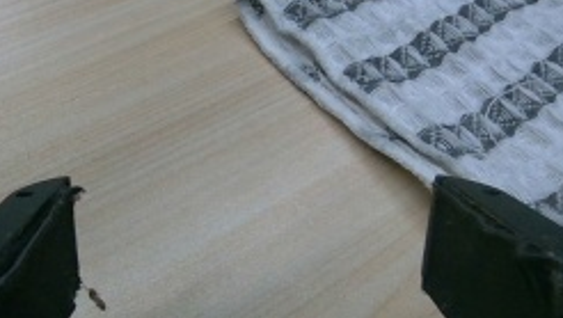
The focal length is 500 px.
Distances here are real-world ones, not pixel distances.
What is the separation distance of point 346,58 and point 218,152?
57 millimetres

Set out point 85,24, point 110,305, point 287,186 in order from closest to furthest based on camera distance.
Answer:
point 110,305 → point 287,186 → point 85,24

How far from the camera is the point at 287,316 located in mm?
132

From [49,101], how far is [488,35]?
0.521ft

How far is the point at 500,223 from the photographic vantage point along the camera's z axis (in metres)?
0.083

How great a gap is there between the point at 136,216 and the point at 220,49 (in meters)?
0.072

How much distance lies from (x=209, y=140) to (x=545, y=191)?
0.101m

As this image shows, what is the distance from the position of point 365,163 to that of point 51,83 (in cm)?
10.6

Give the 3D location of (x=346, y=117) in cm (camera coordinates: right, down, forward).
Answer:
(2.0, -1.3, 16.6)

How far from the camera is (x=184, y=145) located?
154 mm

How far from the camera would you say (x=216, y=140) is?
0.516ft

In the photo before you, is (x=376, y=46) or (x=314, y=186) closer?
(x=314, y=186)

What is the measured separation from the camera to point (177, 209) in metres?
0.142

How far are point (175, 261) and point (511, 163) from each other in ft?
0.351

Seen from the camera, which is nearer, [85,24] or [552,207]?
[552,207]

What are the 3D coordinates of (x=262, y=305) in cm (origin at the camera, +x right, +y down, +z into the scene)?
(-0.6, 3.9, 13.2)

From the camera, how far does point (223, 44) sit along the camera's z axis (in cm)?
18.0

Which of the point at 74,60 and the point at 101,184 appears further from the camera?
the point at 74,60

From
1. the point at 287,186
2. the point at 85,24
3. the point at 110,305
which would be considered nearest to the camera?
the point at 110,305

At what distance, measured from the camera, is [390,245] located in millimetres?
148

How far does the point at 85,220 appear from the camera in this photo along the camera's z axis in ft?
0.443

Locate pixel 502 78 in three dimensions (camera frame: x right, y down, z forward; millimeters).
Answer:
(75, -28, 184)

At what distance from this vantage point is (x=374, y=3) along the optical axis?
19.3 centimetres
